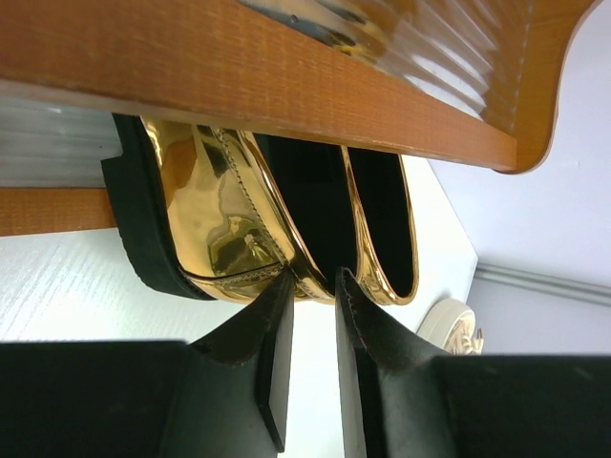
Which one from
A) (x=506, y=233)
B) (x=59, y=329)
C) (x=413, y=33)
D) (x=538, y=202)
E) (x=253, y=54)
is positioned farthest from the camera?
(x=506, y=233)

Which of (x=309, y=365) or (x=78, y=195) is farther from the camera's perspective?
(x=309, y=365)

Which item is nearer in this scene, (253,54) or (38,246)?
(253,54)

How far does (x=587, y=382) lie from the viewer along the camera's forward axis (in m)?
0.031

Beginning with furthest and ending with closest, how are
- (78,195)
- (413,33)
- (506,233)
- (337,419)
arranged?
(506,233), (337,419), (78,195), (413,33)

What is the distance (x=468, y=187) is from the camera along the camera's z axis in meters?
0.543

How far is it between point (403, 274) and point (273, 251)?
0.101 meters

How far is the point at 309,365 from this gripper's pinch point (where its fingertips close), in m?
0.246

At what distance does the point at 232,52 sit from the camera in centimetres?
6.1

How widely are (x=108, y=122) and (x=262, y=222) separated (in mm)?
108

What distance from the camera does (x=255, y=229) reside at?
0.135 meters

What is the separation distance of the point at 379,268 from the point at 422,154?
7.4cm

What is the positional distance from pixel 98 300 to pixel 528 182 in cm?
48.9

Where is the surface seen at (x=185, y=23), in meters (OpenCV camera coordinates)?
(-0.018, -0.030, 0.054)

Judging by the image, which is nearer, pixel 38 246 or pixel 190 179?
pixel 190 179

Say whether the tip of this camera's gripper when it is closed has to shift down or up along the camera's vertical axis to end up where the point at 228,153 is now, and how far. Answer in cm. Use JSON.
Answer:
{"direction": "up", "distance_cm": 4.4}

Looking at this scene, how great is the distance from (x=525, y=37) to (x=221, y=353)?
0.257 m

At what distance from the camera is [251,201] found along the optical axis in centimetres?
12.9

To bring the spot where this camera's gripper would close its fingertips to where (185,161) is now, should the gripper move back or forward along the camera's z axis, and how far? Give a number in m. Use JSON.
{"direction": "back", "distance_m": 0.019}

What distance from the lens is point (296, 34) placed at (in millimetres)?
73

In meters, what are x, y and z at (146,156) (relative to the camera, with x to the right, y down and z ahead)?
(-0.060, -0.027, 0.136)

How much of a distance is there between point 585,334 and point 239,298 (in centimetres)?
78.6

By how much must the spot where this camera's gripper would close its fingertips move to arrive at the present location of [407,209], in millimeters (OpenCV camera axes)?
(58, -32, 79)

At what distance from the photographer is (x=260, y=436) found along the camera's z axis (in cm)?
7.0

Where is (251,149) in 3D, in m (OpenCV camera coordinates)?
(-0.019, -0.026, 0.122)

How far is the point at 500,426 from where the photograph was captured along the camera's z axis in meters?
0.029

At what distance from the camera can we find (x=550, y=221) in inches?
21.42
